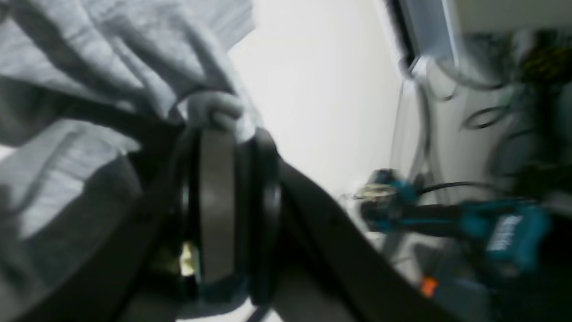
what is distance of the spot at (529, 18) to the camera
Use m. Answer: 0.634 metres
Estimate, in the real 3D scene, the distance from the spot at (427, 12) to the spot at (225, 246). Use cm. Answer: 58.1 centimetres
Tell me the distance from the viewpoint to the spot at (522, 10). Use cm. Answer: 62.7 centimetres
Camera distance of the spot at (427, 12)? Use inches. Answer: 23.3 inches
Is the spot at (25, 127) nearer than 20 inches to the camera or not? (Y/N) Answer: Y
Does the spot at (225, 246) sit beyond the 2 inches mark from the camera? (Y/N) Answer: Y
